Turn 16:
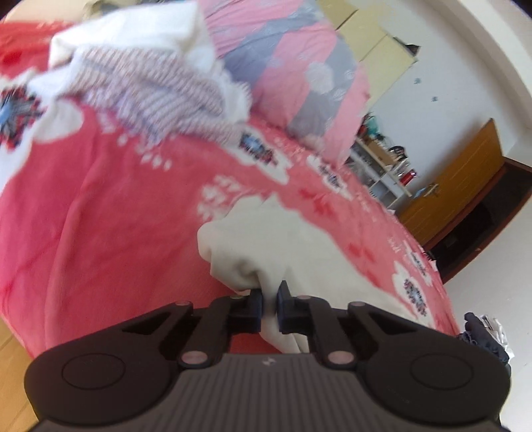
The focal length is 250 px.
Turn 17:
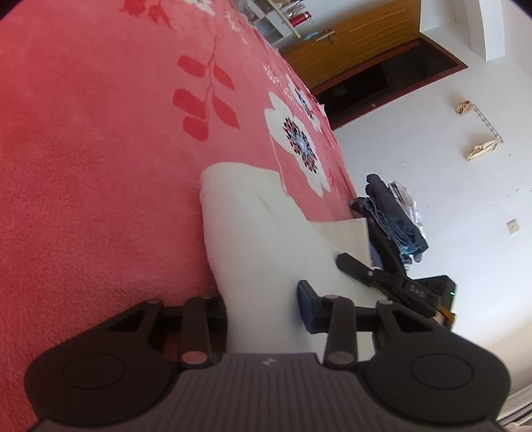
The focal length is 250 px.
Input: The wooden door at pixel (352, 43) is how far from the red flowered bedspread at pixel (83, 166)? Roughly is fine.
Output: 261 cm
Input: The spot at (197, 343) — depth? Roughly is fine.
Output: 7 cm
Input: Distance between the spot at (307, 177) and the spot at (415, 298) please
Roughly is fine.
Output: 26 cm
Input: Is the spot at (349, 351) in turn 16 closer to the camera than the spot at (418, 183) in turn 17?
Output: Yep
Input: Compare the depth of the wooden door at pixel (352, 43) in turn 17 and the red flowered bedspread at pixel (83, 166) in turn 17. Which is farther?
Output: The wooden door
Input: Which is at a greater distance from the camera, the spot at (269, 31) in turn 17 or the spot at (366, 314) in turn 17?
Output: The spot at (269, 31) in turn 17
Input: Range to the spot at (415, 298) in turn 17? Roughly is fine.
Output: 23 cm
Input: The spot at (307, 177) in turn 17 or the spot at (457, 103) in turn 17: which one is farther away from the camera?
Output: The spot at (457, 103) in turn 17
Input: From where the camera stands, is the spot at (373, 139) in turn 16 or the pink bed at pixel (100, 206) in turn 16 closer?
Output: The pink bed at pixel (100, 206) in turn 16
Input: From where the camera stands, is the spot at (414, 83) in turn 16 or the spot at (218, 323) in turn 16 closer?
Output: The spot at (218, 323) in turn 16
